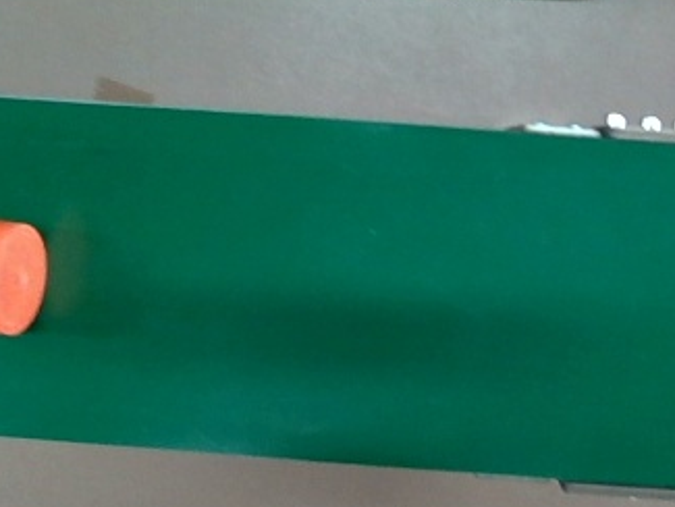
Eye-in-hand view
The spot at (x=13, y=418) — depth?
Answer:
36.5 cm.
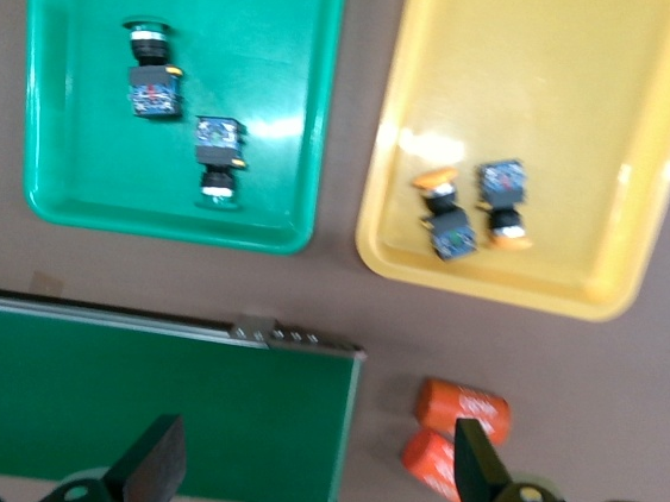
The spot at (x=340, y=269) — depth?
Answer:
44.4 cm.
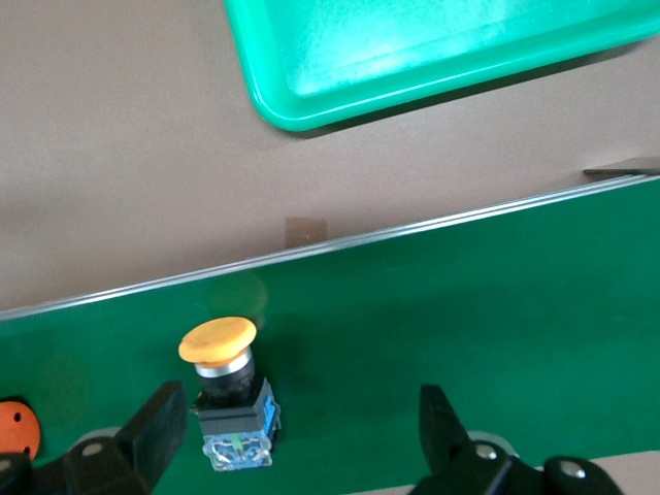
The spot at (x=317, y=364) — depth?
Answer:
22.3 cm.
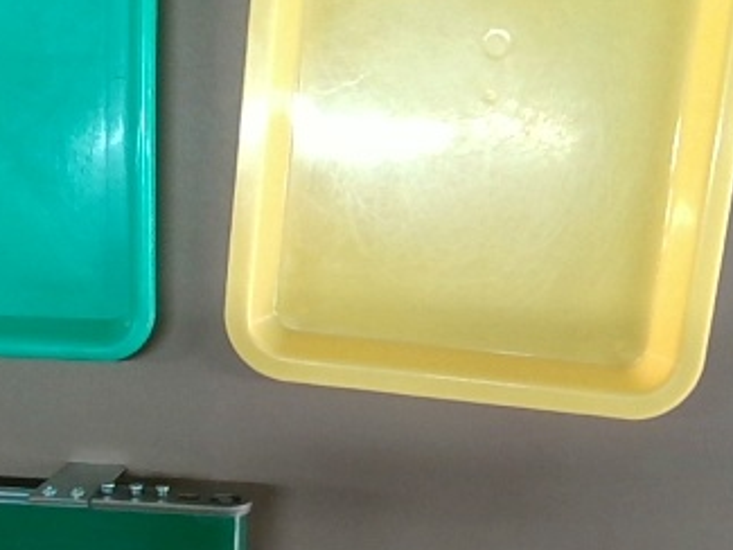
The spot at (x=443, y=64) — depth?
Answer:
49.2 cm.
